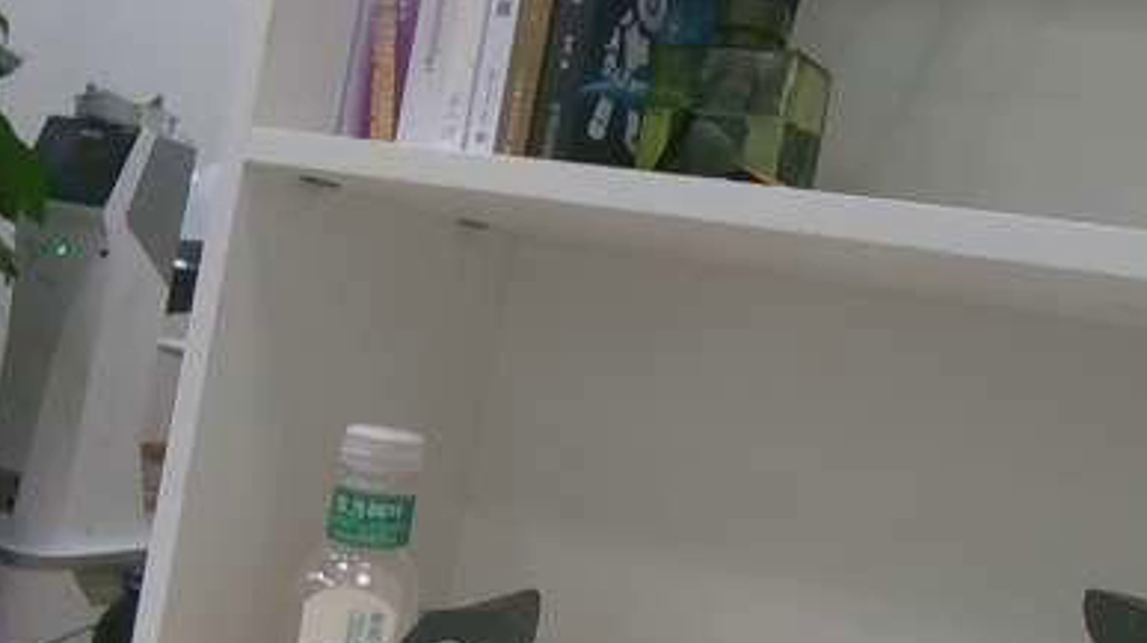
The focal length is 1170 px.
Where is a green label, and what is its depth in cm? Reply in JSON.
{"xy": [366, 520], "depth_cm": 57.8}
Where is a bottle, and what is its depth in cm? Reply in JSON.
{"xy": [357, 582], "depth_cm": 57.1}
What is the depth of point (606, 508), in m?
0.772
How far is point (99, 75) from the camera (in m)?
3.682
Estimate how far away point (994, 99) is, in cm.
68.8
